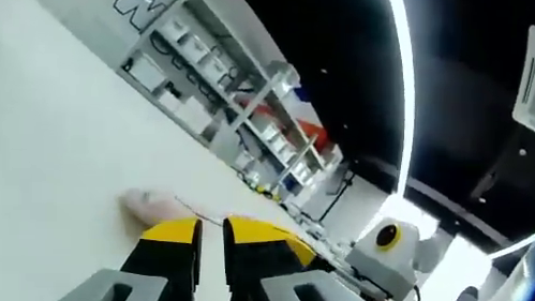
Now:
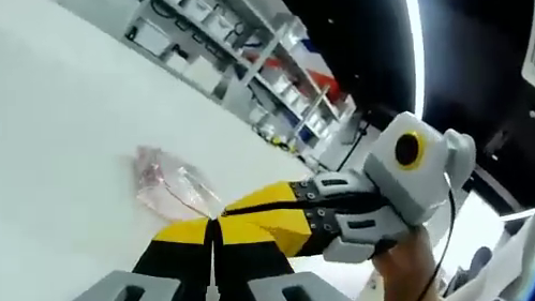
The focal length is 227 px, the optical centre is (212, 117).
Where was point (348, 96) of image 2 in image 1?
[336, 146]
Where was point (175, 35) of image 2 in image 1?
[170, 73]
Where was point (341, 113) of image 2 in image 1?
[327, 162]
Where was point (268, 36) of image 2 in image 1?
[261, 83]
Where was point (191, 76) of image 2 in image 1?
[181, 116]
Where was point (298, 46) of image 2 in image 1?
[290, 95]
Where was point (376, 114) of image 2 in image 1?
[363, 164]
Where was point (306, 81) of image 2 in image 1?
[294, 130]
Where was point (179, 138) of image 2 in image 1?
[169, 181]
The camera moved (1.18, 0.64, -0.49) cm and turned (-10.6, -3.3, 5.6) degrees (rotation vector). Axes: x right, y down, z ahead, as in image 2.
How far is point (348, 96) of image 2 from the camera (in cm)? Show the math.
In image 1: (336, 146)
Lens distortion: too large to triangulate
Depth ~ 520.5 cm
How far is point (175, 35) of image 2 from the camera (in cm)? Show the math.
In image 1: (170, 73)
Lens distortion: small
Corrected for the turn = (170, 73) rotated by (10.6, 3.3, -5.6) degrees = (175, 32)
Shift in y = 32 - 35 = -3 px, too small to triangulate
Depth ~ 377.5 cm
